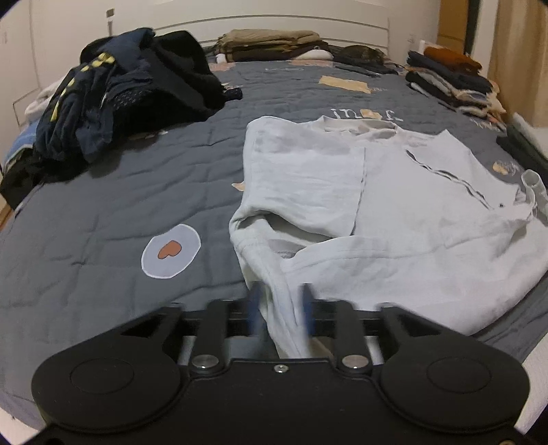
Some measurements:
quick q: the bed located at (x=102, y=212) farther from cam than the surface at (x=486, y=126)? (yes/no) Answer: no
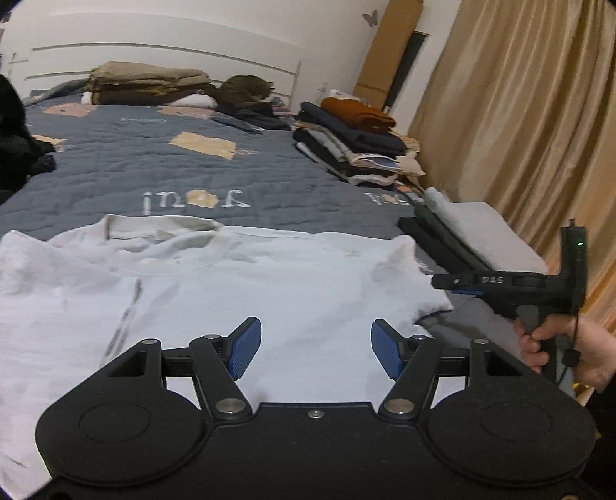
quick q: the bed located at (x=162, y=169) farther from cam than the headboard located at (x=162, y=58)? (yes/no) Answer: no
